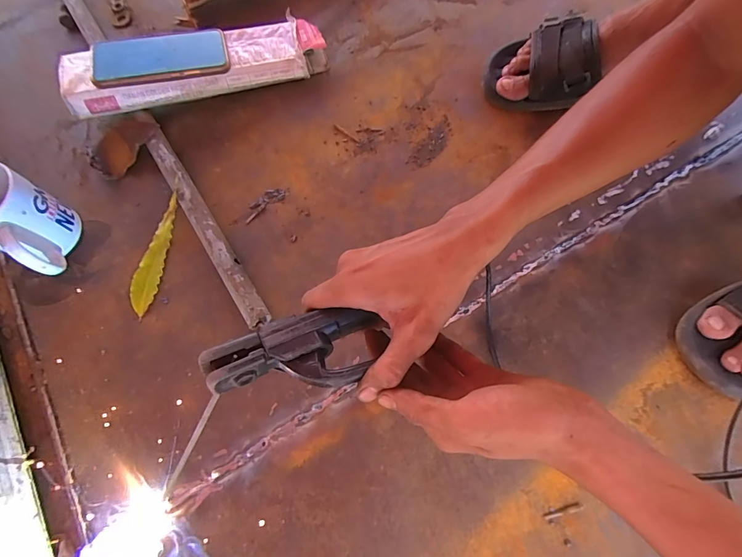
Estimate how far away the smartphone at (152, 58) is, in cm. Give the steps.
Edge pixels: (92, 66), (227, 50)
Real span parallel to the image plane: about 17.8 cm
Apparent span = sqrt((227 - 92)^2 + (66 - 50)^2) = 136 px
Focal length: about 390 px
Depth = focal length * real span / apparent span = 390 * 17.8 / 136 = 51.0 cm
